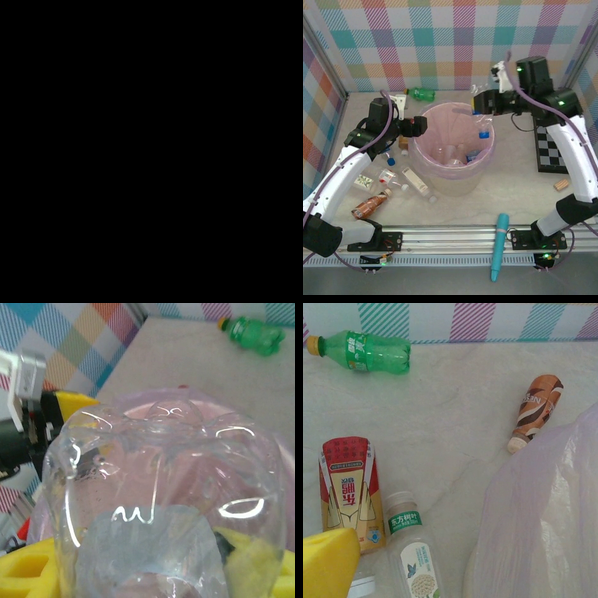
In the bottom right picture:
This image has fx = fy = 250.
required jaw opening for the green bottle at <367, 352>:
6.1 cm
d(the green bottle at <367, 352>, the brown bottle at <536, 412>):
29.4 cm
length estimate for the green bottle at <367, 352>:
15.9 cm
